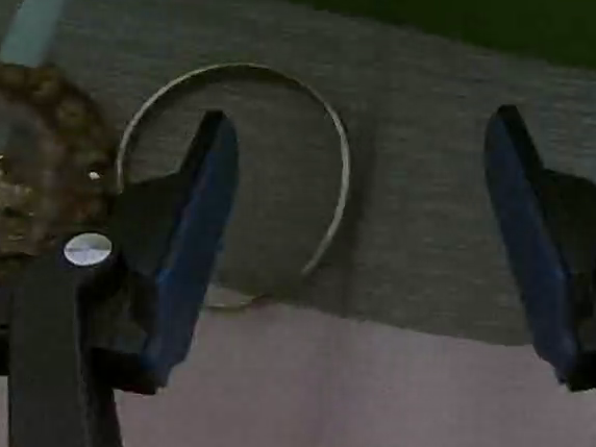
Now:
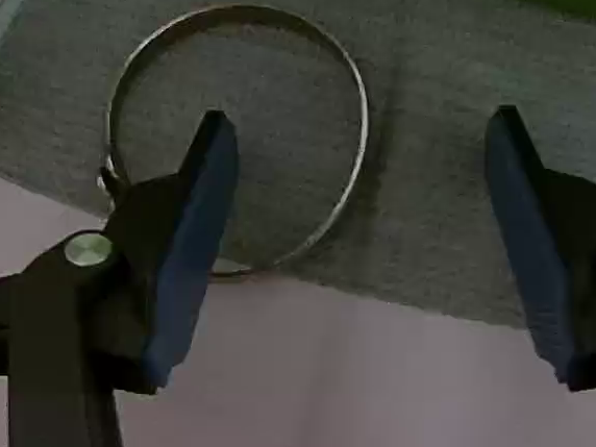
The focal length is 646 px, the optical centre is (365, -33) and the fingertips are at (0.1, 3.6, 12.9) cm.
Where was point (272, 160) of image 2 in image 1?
[265, 201]
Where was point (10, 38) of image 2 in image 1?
[27, 101]
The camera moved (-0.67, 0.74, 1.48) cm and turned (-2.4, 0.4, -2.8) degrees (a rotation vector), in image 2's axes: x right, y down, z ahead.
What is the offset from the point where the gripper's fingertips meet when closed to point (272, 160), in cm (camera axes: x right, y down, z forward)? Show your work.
In image 1: (265, 201)
Lens distortion: too large to triangulate
Depth by eye ≈ 13.0 cm
Right of the camera = (x - centre x) · depth / focal length = (272 - 365) · 13.0 / 646 = -1.9 cm
Down from the camera = (y - centre y) · depth / focal length = (160 - (-33)) · 13.0 / 646 = 3.9 cm
From the fingertips = (right, down, depth) - fingertips = (-1.9, 3.9, 13.0) - (0.1, 3.6, 12.9) = (-2.0, 0.3, 0.1) cm
Is that point where the fingertips would close? maybe
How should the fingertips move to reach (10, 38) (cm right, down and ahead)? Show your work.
In image 1: (27, 101)
Lens distortion: too large to triangulate
Depth by eye ≈ 14.5 cm
Right of the camera ≈ -9.0 cm
Down from the camera ≈ 1.8 cm
From the fingertips = (right, down, depth) - fingertips = (-9.0, 1.8, 14.5) - (0.1, 3.6, 12.9) = (-9.1, -1.8, 1.6) cm
Is that point where the fingertips would close? no
